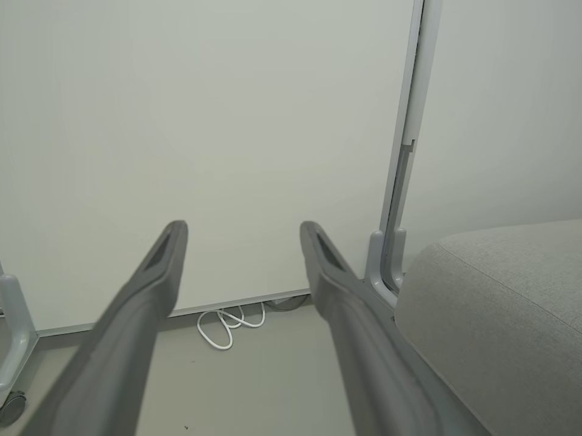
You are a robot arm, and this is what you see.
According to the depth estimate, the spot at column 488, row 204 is 103.6 centimetres from the camera.
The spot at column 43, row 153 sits 52.8 centimetres from the camera.
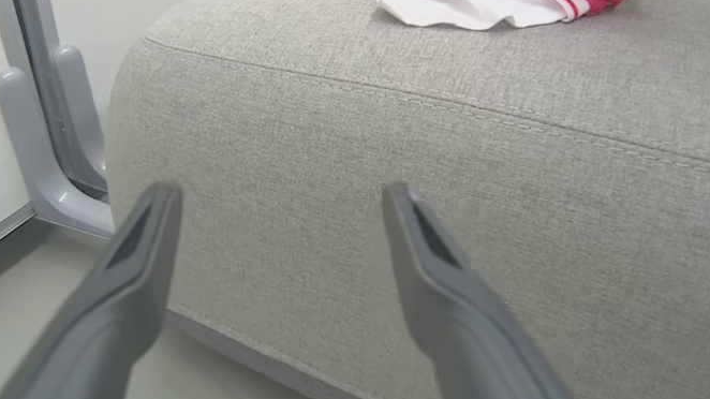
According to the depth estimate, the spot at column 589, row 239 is 25.6 centimetres from the camera.
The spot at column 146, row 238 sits 8.6 centimetres from the camera.
